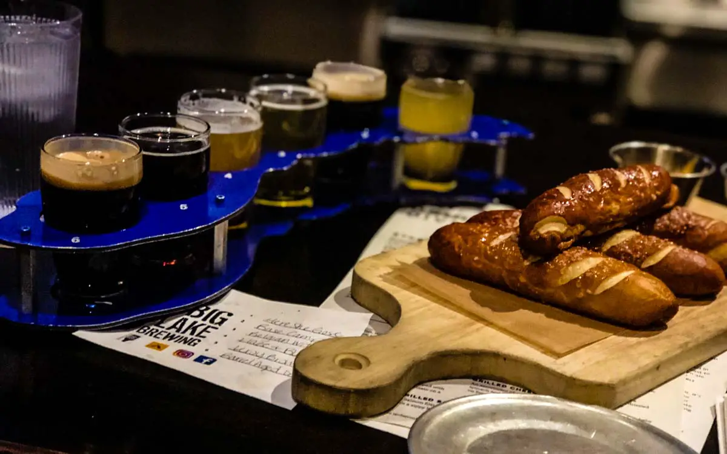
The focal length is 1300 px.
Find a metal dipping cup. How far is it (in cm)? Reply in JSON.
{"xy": [670, 161], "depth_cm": 96.7}
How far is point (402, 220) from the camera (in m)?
0.919
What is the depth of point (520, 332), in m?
0.732
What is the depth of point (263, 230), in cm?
86.5
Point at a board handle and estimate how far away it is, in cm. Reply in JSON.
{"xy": [357, 373], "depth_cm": 66.7}
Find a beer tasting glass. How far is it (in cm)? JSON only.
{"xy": [91, 208], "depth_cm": 70.1}
